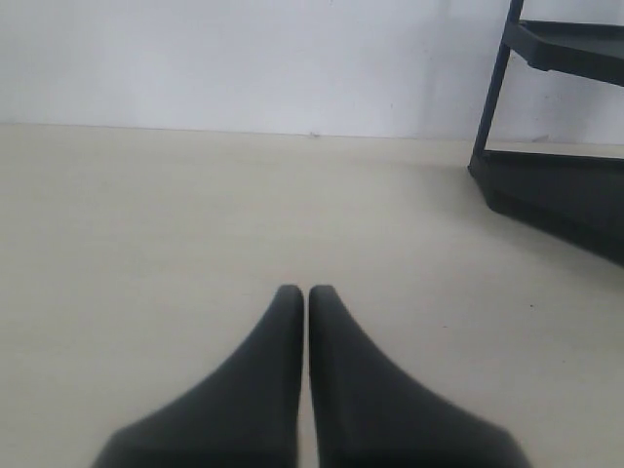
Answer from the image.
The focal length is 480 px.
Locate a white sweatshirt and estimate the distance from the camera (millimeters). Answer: I can't answer that: there isn't a white sweatshirt in the photo.
What's nearer the camera in this picture, point (478, 331) or the rack at pixel (555, 194)? Reply in plain English. Answer: Looks like point (478, 331).
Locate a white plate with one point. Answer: No white plate in view, so I can't say.
Which one is less deep in the scene, point (133, 201) or point (566, 402)? Reply in plain English. Answer: Point (566, 402), by the look of it.
